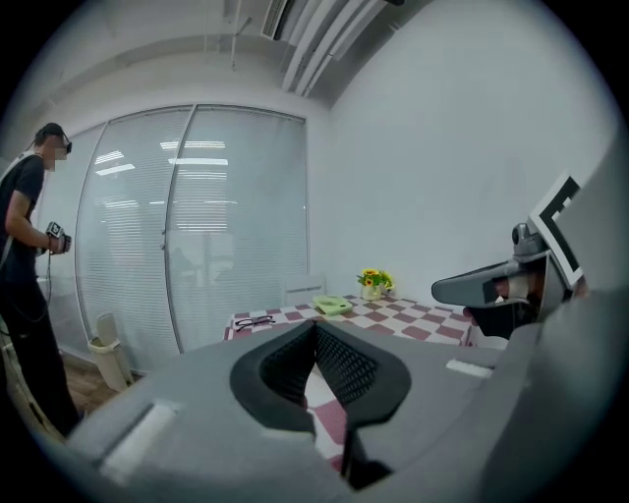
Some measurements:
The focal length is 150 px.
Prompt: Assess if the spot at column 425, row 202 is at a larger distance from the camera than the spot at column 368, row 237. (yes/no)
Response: No.

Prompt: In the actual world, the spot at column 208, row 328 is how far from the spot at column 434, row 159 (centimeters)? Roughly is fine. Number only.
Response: 171

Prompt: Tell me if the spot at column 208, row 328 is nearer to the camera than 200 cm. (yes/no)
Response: Yes.

